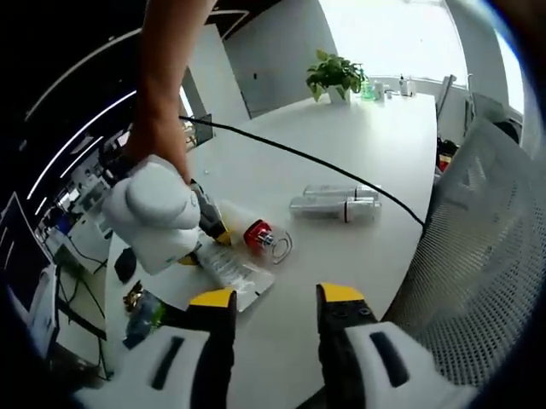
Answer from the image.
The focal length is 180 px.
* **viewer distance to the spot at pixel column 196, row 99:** 2.39m
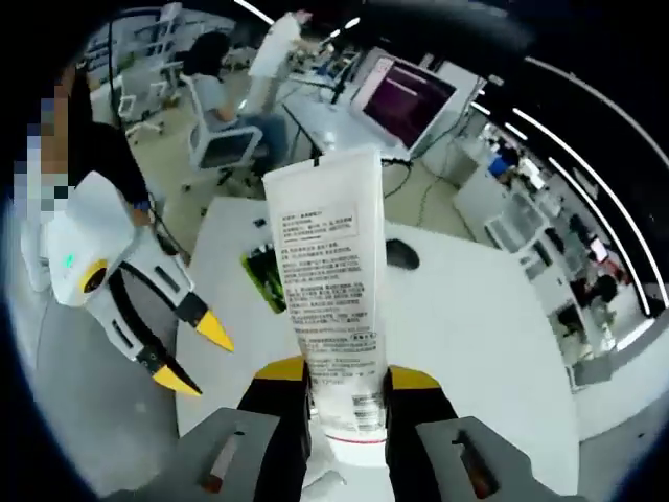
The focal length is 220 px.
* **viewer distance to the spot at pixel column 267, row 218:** 0.40m
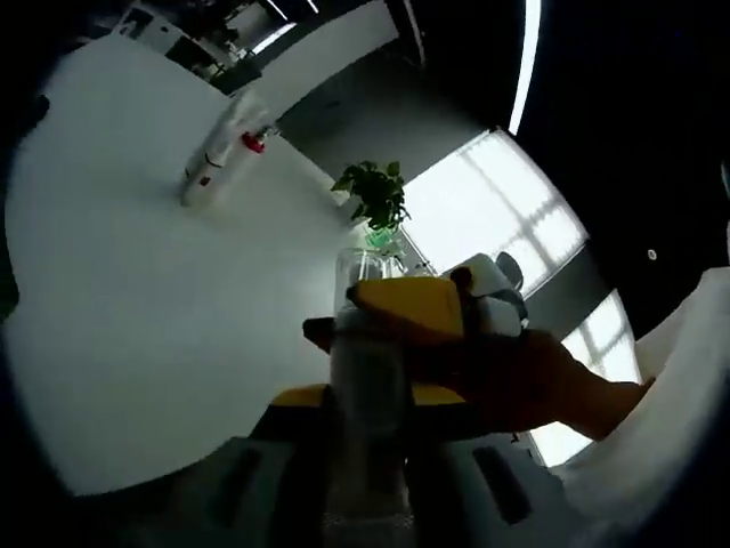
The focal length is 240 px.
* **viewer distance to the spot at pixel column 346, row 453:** 0.06m
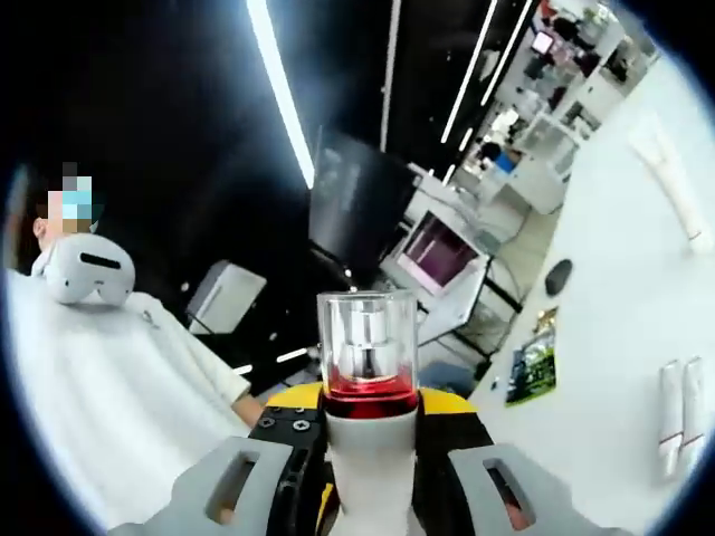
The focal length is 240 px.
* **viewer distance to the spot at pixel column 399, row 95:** 2.73m
